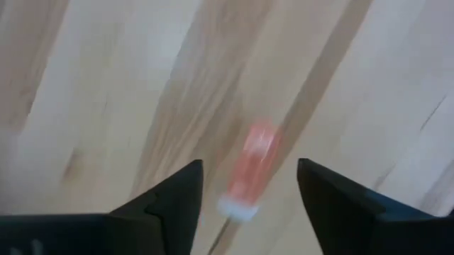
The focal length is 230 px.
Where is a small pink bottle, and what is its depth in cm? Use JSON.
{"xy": [250, 170], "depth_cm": 17.3}
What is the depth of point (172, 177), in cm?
8.4
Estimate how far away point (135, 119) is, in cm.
17.4
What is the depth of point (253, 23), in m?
0.158
